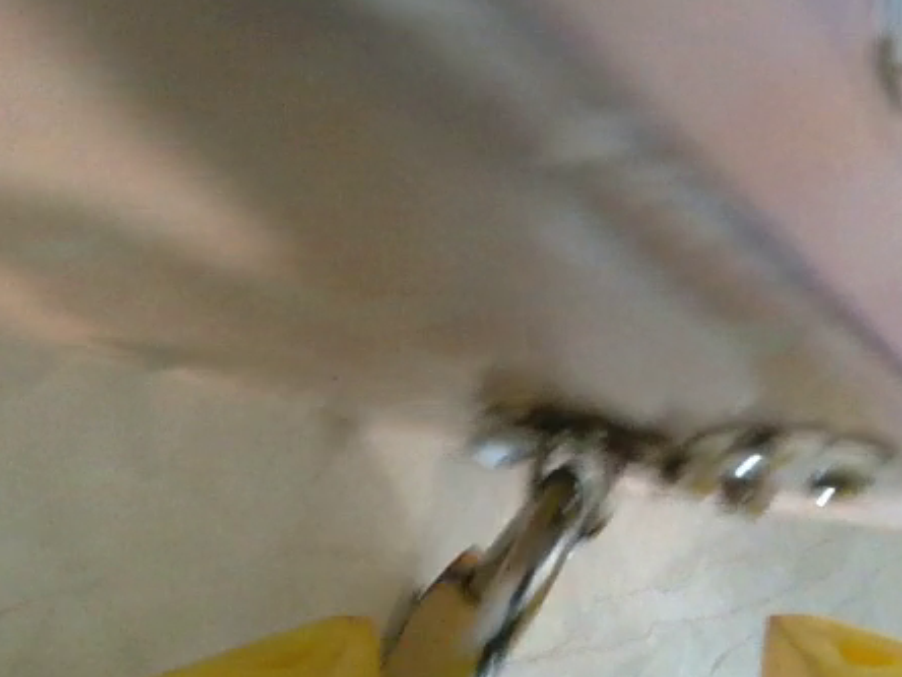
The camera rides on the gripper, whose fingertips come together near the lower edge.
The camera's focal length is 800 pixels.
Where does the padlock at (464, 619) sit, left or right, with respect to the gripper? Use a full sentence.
Relative to my fingers, the padlock at (464, 619) is on my left.
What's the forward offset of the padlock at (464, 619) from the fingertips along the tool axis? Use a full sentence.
Ignoring sideways offset, the padlock at (464, 619) is ahead of the fingertips along the gripper's axis by 1.1 centimetres.
